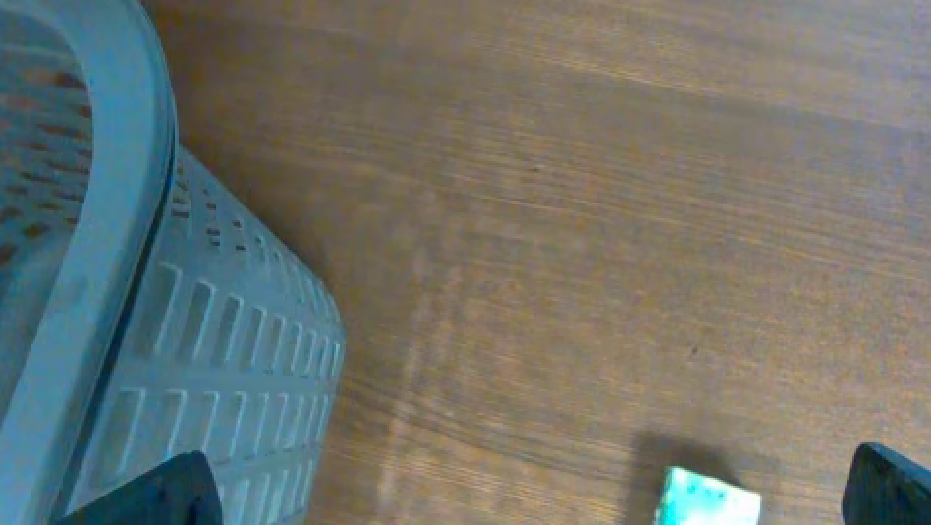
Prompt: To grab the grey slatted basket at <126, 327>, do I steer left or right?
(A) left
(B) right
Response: A

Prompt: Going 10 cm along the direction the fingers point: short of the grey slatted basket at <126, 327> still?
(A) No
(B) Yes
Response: A

